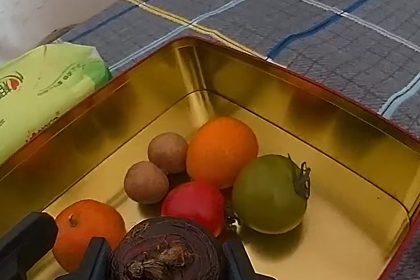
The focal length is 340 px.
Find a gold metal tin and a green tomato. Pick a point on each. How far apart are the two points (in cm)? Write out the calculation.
Gold metal tin: pixel (355, 138), depth ≈ 14.9 cm
Green tomato: pixel (268, 194), depth ≈ 14.5 cm
Offset across the image ≈ 5.5 cm
Depth offset = 14.9 − 14.5 = 0.4 cm
Total distance = √(offset across the image² + depth offset²) = √(5.5² + 0.4²) = 5.5 cm
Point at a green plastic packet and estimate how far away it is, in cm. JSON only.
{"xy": [31, 98], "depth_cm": 22.4}
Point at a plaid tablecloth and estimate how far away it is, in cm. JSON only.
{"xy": [410, 16], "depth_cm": 24.1}
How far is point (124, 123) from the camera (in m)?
0.222
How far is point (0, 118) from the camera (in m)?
0.215
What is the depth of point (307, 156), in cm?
18.5
